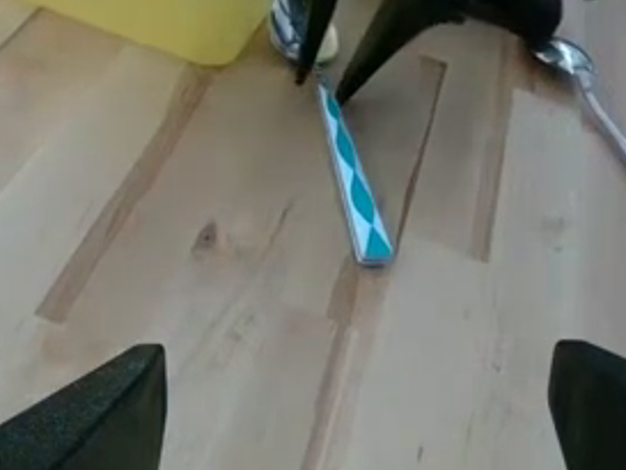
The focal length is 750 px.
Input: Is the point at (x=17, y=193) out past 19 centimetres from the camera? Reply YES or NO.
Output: YES.
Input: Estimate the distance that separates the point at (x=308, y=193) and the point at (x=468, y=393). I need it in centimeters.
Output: 12.2
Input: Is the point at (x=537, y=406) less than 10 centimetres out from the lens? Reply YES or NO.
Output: NO.
